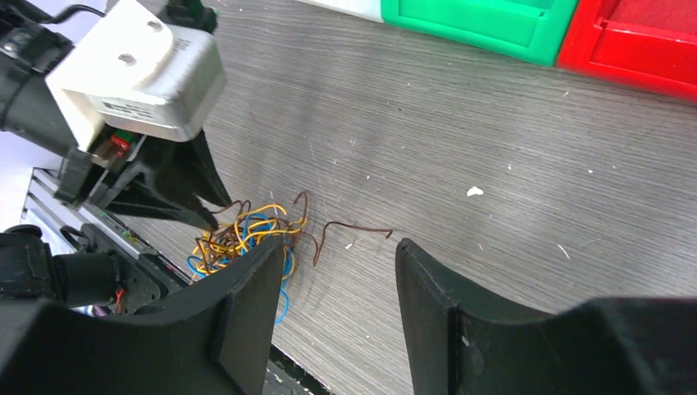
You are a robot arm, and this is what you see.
**Question:** distance from camera to point column 253, row 374? (Unit: centimeters)
**Answer:** 10.0 centimetres

**Question:** how far away is point column 354, row 242 from point column 682, row 124
(Unit: centimeters)
**Answer:** 21.5 centimetres

**Question:** Point column 662, row 372 and point column 38, row 273: how much farther off is the second one? (Unit: centimeters)
**Answer:** 31.8 centimetres

